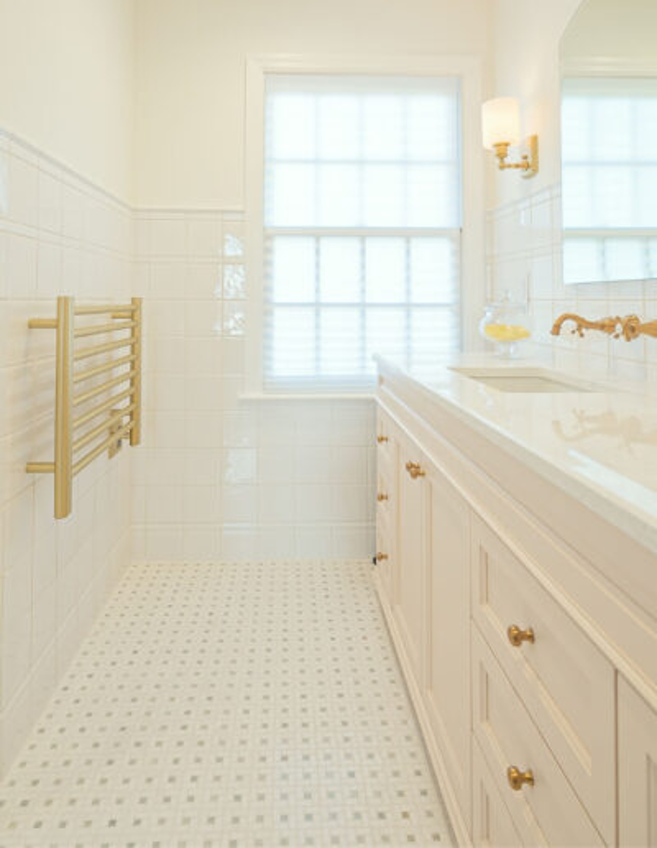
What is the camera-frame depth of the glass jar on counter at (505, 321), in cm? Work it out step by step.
Edge pixels: (506, 292), (506, 358)
Actual size across the line of sight ≈ 23.3 cm
Size in the image = 358 − 292 = 66 px
Focal length ≈ 680 px
Depth = focal length × actual size ÷ size in the image = 680 × 23.3 ÷ 66 = 240.1 cm
